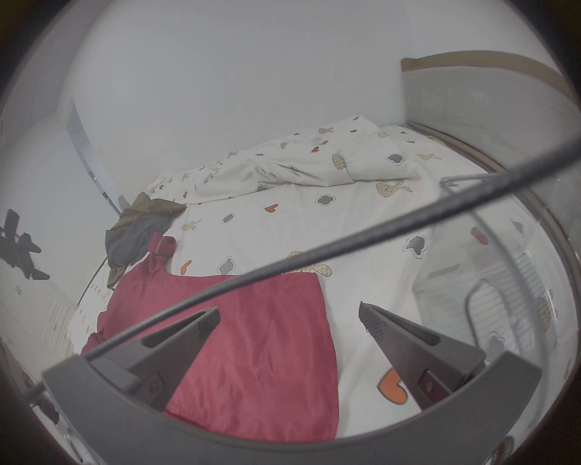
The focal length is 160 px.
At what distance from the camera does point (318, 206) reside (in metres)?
0.35

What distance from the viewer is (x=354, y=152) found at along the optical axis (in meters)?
0.37

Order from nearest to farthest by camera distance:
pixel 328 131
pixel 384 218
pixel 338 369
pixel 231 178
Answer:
pixel 338 369 < pixel 384 218 < pixel 231 178 < pixel 328 131

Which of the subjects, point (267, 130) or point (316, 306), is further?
point (267, 130)

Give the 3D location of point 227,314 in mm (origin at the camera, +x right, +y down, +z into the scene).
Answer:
(-93, 120, 207)

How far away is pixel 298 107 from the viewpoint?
2.393 ft

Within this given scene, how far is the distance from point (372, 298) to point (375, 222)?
0.14m

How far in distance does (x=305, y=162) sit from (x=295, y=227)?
0.706 ft

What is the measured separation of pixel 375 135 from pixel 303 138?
0.35 m

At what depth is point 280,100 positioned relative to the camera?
2.330 ft

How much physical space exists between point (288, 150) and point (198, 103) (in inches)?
29.15

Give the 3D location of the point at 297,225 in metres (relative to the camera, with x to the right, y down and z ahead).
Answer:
(0.015, -0.015, 0.325)

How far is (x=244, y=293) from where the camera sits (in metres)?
0.23

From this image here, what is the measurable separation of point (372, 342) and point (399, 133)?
2.982 ft

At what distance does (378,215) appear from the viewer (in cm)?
27.4

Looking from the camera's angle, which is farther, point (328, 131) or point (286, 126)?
point (286, 126)

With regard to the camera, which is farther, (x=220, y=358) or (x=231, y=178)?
(x=231, y=178)

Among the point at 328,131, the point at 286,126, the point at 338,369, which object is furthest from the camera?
the point at 286,126

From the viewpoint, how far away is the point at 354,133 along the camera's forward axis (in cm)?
53.5

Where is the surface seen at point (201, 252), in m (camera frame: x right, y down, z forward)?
(-0.224, 0.050, 0.363)

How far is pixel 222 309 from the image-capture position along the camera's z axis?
0.702ft

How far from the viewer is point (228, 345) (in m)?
0.17

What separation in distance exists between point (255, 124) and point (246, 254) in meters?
0.86
